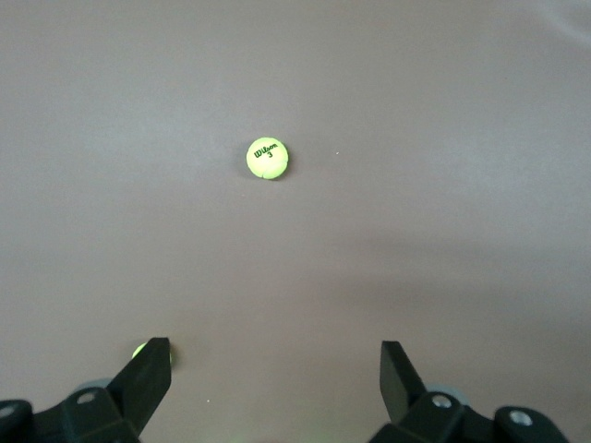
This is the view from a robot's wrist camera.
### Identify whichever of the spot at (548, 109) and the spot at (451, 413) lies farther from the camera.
the spot at (548, 109)

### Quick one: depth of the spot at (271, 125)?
63cm

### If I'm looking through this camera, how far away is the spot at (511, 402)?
69cm

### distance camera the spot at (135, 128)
63cm

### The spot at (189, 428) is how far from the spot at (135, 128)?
58cm

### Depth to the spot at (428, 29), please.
61cm

